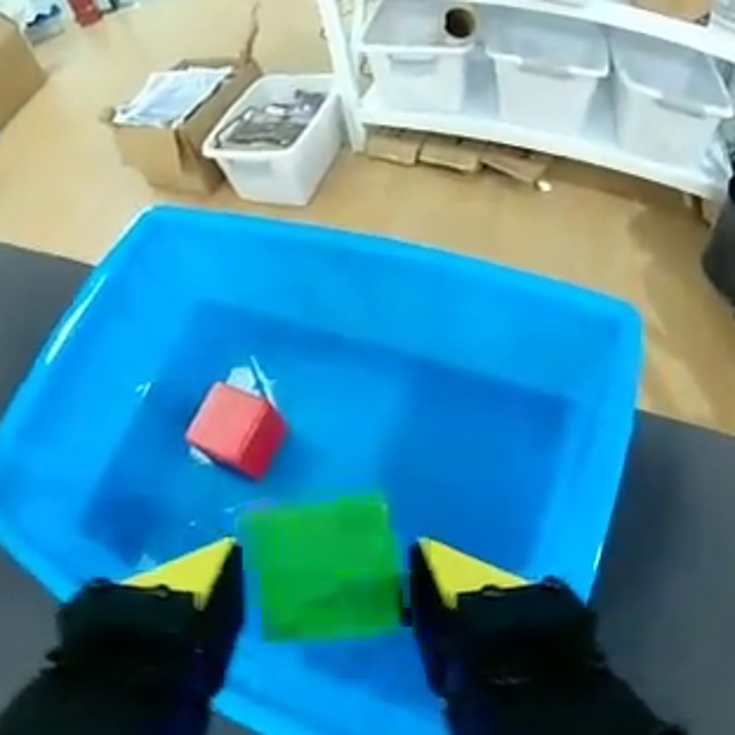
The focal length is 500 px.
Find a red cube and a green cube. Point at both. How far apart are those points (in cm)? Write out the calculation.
Red cube: at (232, 427), depth ≈ 19.9 cm
Green cube: at (321, 561), depth ≈ 9.7 cm
Offset in the image plane ≈ 4.4 cm
Depth offset = 19.9 - 9.7 = 10.2 cm
Total distance = sqrt(offset in the image plane^2 + depth offset^2) = sqrt(4.4^2 + 10.2^2) = 11.1 cm
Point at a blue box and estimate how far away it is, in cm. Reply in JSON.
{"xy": [604, 432], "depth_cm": 13.2}
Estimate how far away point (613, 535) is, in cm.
17.9
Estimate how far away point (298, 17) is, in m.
1.89
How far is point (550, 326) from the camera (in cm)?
17.3
